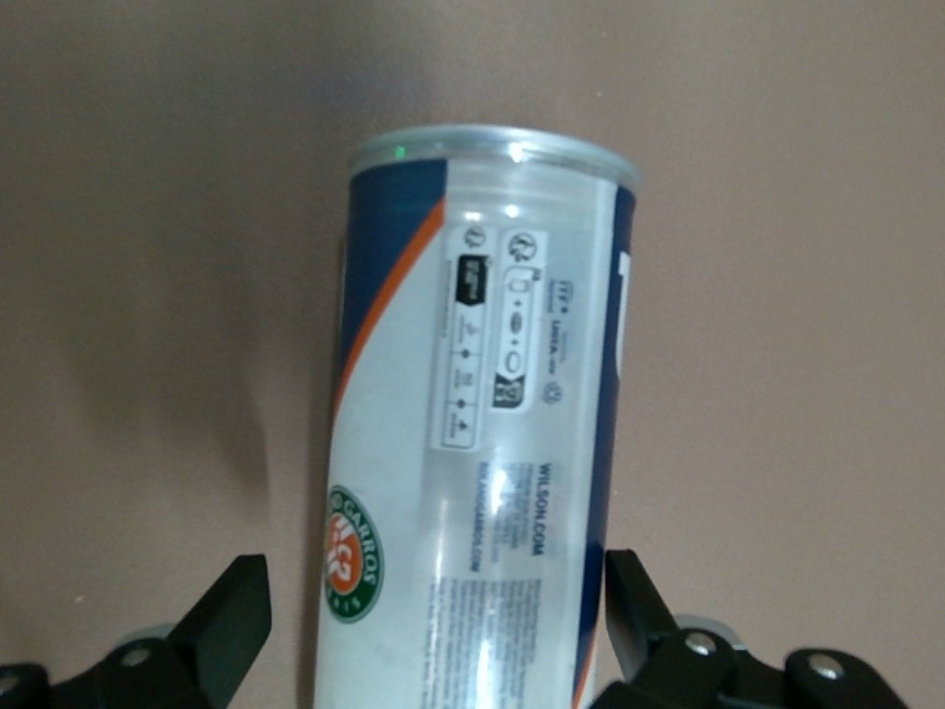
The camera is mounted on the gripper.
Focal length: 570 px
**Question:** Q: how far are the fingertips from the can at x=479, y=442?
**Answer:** 2.4 inches.

